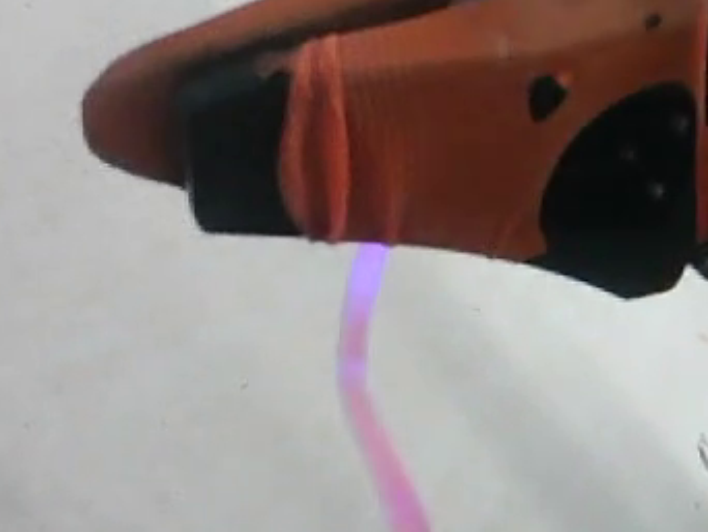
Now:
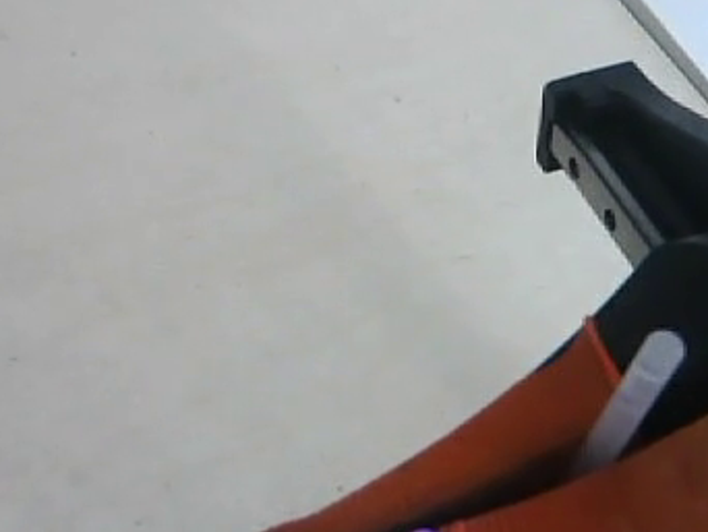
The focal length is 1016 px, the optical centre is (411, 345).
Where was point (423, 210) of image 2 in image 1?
hidden
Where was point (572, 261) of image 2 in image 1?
hidden
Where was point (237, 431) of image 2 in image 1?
[130, 328]
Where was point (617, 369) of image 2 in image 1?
moved
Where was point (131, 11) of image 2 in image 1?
out of view
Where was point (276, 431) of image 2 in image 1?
[174, 327]
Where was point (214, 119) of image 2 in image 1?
out of view
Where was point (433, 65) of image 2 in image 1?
out of view
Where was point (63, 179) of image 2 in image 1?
out of view
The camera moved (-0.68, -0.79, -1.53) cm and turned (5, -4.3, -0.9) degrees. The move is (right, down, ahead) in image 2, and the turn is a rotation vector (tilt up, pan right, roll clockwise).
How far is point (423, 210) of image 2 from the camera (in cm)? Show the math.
Match in image 1: hidden, so can't triangulate
Depth by eye ≈ 51.9 cm
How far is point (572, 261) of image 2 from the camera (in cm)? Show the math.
Match in image 1: hidden, so can't triangulate
Depth by eye ≈ 57.4 cm
